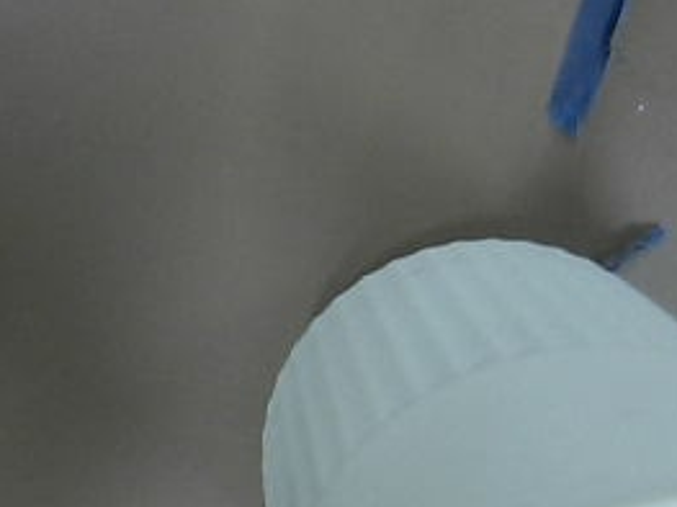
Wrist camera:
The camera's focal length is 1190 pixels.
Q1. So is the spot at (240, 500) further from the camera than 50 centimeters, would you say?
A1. no

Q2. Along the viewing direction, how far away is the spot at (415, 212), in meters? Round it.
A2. 0.22 meters or so.

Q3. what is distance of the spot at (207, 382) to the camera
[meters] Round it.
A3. Close to 0.22 meters.

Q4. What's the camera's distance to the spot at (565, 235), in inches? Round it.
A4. The spot at (565, 235) sits about 9 inches away.

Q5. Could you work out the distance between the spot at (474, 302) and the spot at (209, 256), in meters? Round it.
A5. approx 0.05 meters

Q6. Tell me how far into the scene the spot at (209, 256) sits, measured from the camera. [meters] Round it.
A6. About 0.22 meters from the camera.

